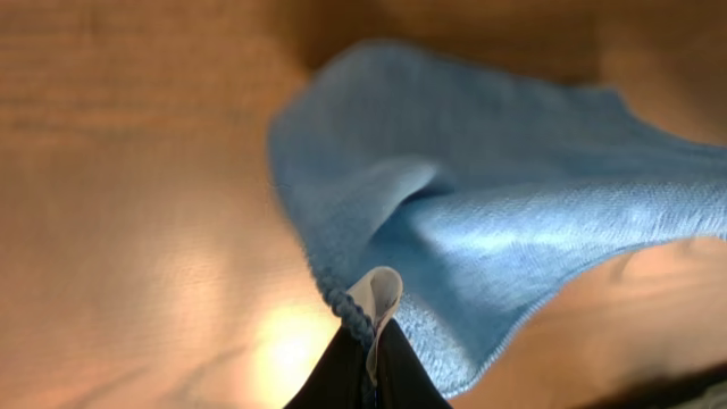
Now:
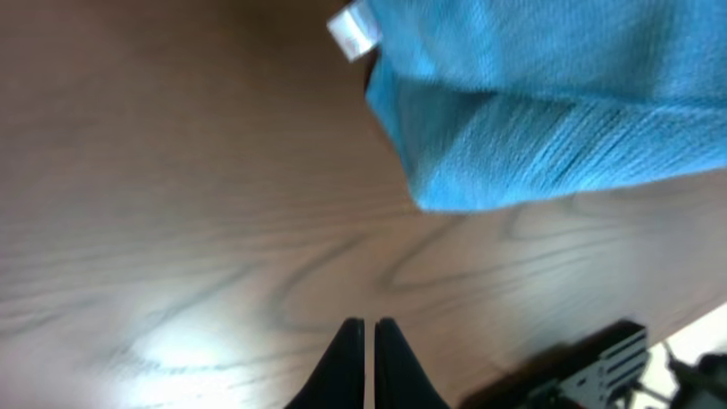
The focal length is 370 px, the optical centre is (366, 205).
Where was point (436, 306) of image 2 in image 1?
[546, 337]
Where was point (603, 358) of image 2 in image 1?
[709, 394]
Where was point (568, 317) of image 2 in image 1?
[674, 350]
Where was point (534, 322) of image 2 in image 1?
[637, 353]
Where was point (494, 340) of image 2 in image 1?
[596, 367]
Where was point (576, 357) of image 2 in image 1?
[680, 387]
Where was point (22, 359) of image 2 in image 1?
[260, 366]
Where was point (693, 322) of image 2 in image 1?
out of view
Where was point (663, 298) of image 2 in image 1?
out of view
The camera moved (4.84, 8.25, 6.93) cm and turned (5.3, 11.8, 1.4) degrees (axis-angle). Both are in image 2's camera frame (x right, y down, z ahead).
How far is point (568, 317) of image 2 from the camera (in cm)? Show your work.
In image 1: (674, 350)
Lens distortion: small
With the camera's turn undone = (674, 350) rotated by (-5.3, -11.8, -1.4) degrees = (574, 362)
Shift in y = 362 - 317 = 45 px
Pixels from centre = 362 - 205 = 157 px
Depth = (focal length * move down - pixels from centre * move ahead) / shift = (370 * 8.25 - 157 * 6.93) / 45 = (3052.5 - 1088.01) / 45 = 1964.49 / 45 = 43.7 cm
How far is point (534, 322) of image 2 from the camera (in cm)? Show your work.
In image 1: (637, 353)
Lens distortion: small
With the camera's turn undone = (637, 353) rotated by (-5.3, -11.8, -1.4) degrees = (545, 369)
Shift in y = 369 - 322 = 47 px
Pixels from centre = 369 - 205 = 164 px
Depth = (focal length * move down - pixels from centre * move ahead) / shift = (370 * 8.25 - 164 * 6.93) / 47 = (3052.5 - 1136.52) / 47 = 1915.98 / 47 = 40.8 cm
